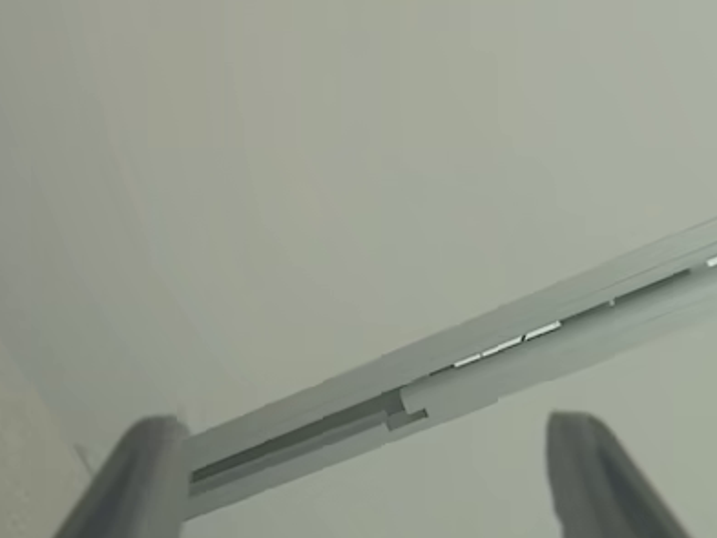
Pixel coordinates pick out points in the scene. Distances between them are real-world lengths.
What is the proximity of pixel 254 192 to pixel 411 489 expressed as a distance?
10.82 inches

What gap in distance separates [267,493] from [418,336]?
0.617ft

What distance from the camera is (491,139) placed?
0.659 metres

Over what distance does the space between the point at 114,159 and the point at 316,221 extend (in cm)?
15.2

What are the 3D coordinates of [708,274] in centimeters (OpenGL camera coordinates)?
(26.6, -0.5, -68.2)

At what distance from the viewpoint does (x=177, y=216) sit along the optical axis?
673 millimetres

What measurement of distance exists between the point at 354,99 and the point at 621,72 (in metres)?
0.188

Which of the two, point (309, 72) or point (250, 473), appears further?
point (250, 473)

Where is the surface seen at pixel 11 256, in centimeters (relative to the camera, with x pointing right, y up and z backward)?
(-25.9, 0.8, -68.0)

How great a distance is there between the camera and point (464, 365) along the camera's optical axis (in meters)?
0.703

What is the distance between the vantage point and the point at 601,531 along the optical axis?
0.083m

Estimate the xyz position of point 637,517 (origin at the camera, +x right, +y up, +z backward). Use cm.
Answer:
(2.7, -2.4, -8.3)

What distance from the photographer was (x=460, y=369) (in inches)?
27.70

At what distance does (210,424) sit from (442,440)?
7.38 inches

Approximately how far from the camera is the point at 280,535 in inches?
29.32

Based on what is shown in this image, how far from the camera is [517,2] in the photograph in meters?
0.638

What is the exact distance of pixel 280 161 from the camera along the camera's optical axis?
66.4 cm

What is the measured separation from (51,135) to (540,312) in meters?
0.382

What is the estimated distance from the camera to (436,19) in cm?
64.1
